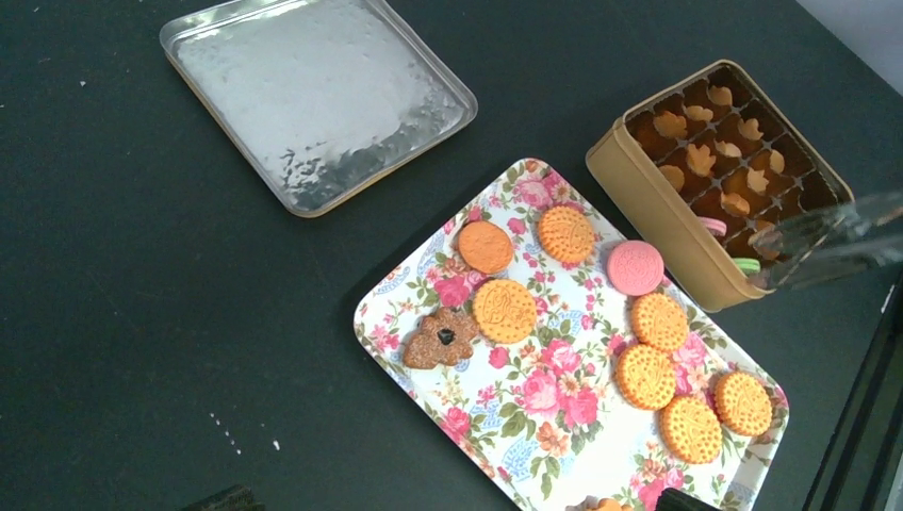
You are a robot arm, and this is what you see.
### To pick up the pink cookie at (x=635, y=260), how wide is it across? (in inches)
about 2 inches

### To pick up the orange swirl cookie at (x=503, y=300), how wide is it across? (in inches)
about 2 inches

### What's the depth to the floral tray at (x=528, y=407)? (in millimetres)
about 318 millimetres

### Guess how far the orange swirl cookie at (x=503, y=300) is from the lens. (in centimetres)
about 34 centimetres

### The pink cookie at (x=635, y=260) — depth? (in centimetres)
about 37 centimetres

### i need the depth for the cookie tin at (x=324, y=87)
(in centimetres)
about 37 centimetres

